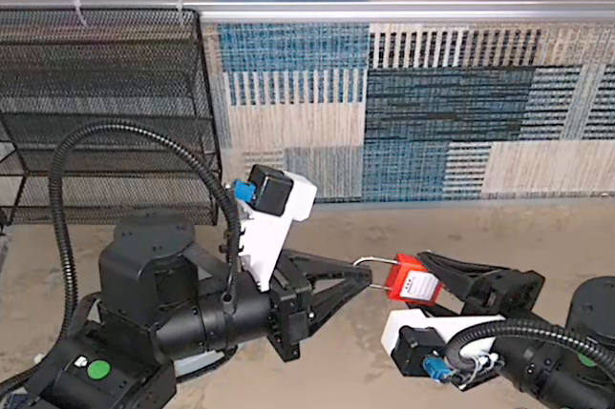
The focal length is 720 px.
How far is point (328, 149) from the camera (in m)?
1.20
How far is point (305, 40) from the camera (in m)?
1.04
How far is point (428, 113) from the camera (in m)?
1.15
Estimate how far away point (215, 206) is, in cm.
54.5
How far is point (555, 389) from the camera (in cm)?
54.1
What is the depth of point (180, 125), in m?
1.15
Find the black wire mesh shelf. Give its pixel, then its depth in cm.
(16, 78), 106.2 cm
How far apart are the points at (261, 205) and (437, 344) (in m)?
0.19
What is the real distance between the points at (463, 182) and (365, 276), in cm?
68.3
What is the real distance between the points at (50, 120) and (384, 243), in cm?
56.7
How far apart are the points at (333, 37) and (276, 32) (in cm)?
8.2
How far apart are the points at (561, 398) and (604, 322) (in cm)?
8.9
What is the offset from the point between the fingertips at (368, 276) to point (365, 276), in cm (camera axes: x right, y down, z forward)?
-0.3, 0.0, -0.6
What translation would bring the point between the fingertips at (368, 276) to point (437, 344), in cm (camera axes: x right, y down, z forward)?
5.6, 5.7, -3.4
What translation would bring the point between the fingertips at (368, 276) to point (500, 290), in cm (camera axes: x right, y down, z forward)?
9.6, 1.1, -8.1
